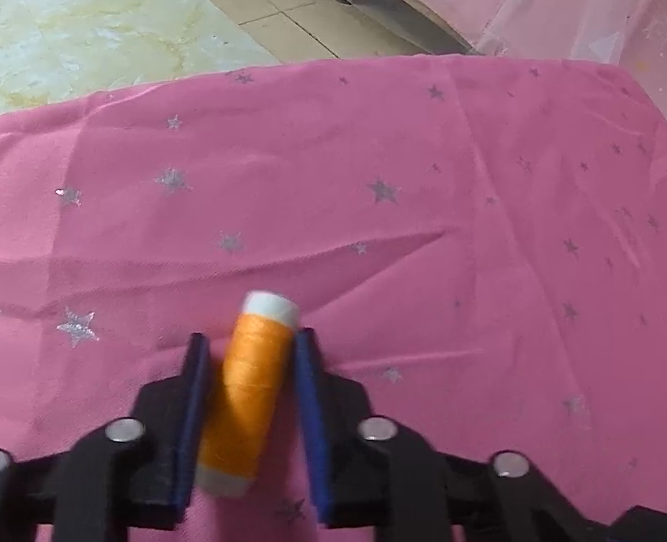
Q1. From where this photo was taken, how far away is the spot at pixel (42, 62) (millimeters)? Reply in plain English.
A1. The spot at pixel (42, 62) has a depth from the camera of 1058 mm.

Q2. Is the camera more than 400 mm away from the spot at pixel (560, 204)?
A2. No

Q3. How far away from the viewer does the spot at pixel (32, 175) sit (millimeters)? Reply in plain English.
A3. The distance between the lens and the spot at pixel (32, 175) is 132 mm.

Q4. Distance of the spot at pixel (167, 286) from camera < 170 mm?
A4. Yes

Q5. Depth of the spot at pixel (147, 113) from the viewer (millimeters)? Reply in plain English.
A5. In camera coordinates, the spot at pixel (147, 113) has a depth of 155 mm.

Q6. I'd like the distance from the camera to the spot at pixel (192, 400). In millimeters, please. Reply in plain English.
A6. The distance between the camera and the spot at pixel (192, 400) comes out to 90 mm.

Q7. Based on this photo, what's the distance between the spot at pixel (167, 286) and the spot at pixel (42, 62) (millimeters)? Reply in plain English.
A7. distance from the spot at pixel (167, 286) to the spot at pixel (42, 62) is roughly 1422 mm

